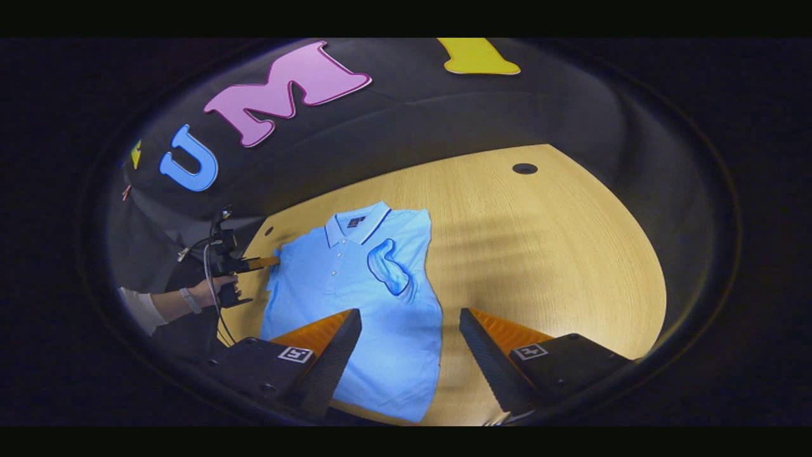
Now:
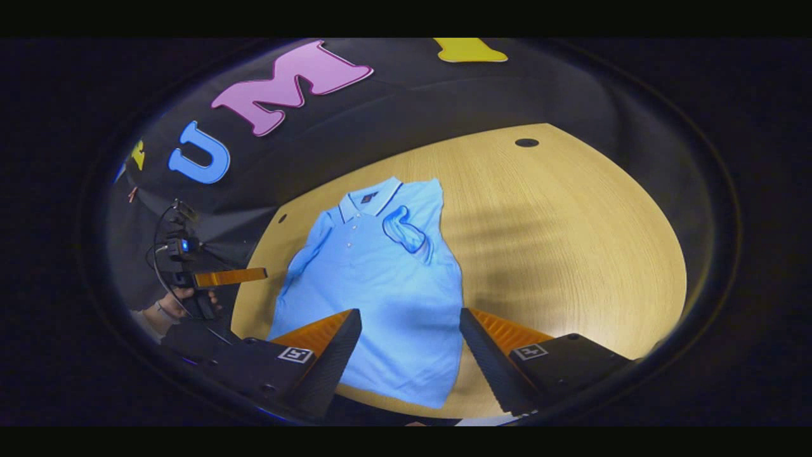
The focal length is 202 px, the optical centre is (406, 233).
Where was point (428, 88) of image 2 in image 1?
[426, 104]
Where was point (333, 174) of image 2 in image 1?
[322, 188]
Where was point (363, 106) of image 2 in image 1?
[356, 121]
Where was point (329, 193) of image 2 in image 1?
[317, 209]
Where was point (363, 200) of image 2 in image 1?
[349, 224]
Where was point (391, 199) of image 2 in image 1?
[378, 227]
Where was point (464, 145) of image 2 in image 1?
[459, 167]
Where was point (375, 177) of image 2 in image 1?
[364, 197]
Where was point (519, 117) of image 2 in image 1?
[519, 137]
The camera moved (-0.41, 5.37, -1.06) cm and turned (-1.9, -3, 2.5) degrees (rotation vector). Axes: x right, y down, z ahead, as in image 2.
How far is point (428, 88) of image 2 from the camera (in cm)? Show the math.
In image 1: (426, 104)
Lens distortion: too large to triangulate
Depth: about 38.3 cm
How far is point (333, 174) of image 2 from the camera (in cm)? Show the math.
In image 1: (322, 188)
Lens distortion: too large to triangulate
Depth: about 66.5 cm
